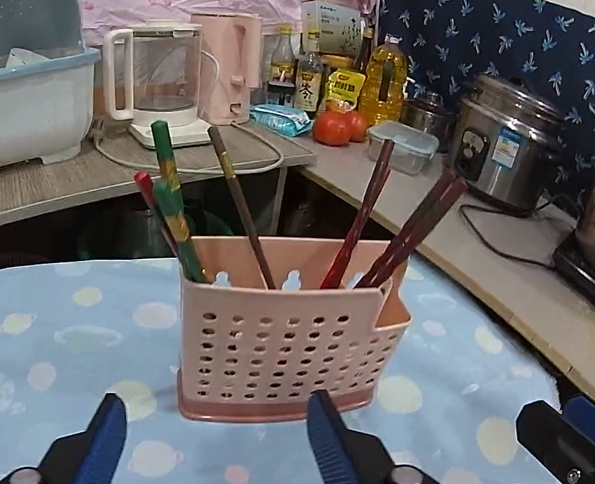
the spot at pixel (207,417) z distance from camera (centimetres) = 31.5
depth of the spot at pixel (6,455) (centimetres) = 22.8
closer to viewer the spot at pixel (369,108) vs the spot at pixel (27,383) = spot at pixel (27,383)
the spot at pixel (369,108)–the spot at pixel (8,348) distance (centimetres) = 93.5
nearer item, the spot at pixel (8,348) vs the spot at pixel (27,118) = spot at pixel (8,348)
the spot at pixel (327,385) distance from lens (centimetres) = 32.8
the spot at pixel (327,385) / the spot at pixel (27,383) distance (centimetres) = 27.5
